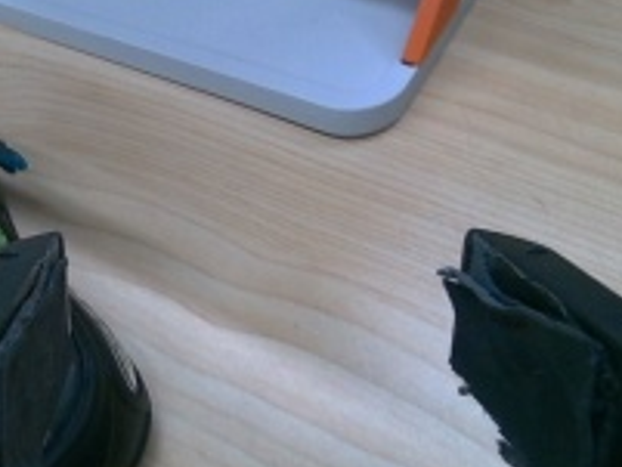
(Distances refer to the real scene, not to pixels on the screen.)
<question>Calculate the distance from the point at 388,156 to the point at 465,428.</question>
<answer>9.6 centimetres</answer>
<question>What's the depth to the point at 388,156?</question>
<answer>24.0 centimetres</answer>
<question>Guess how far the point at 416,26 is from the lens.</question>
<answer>24.0 centimetres</answer>
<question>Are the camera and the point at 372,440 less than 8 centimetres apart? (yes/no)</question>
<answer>no</answer>
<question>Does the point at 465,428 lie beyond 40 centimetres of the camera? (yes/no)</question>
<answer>no</answer>
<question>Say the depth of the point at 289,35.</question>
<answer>25.9 centimetres</answer>
